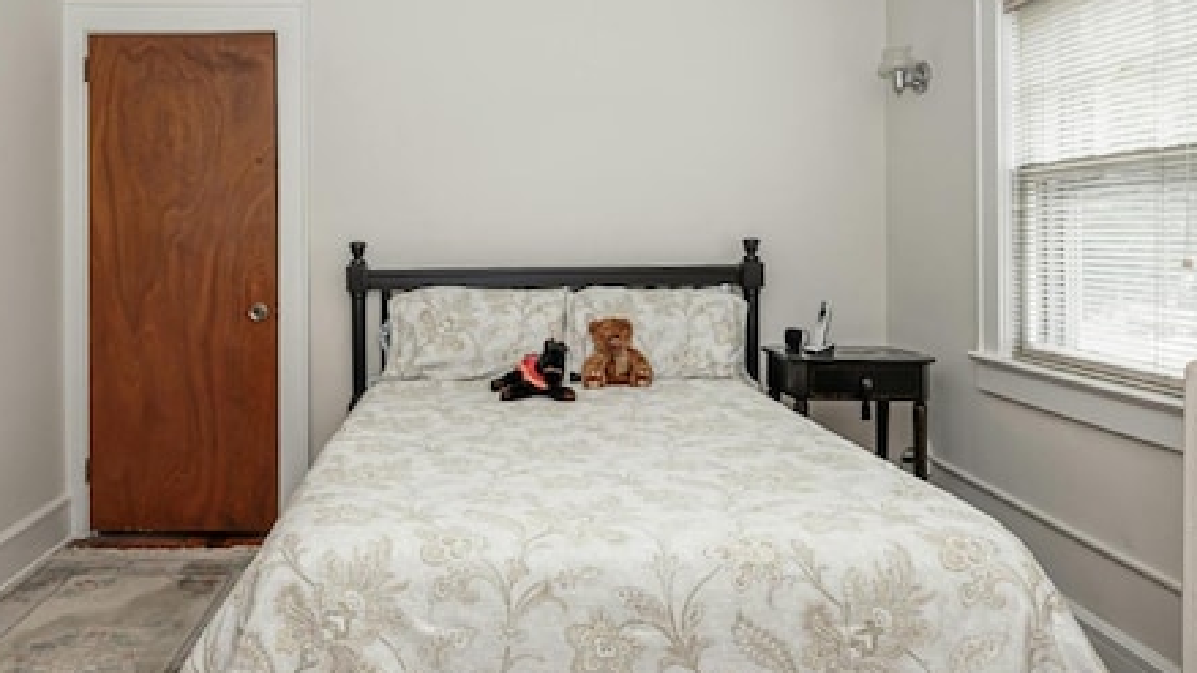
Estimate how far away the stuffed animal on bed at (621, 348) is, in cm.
352.5
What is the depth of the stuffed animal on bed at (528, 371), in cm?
327.5
